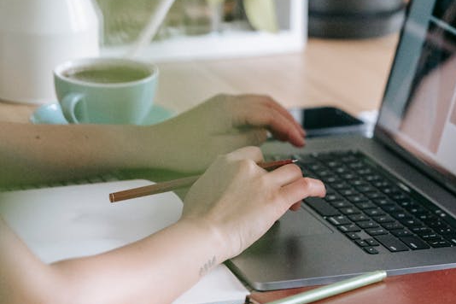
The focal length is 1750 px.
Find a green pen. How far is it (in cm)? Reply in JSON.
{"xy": [316, 295], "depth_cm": 115.8}
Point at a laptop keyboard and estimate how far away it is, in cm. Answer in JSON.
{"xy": [380, 206], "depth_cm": 134.7}
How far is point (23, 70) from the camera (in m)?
1.602
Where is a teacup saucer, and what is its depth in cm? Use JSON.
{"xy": [59, 118], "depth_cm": 151.4}
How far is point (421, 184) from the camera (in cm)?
140.4
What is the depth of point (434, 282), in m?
1.204
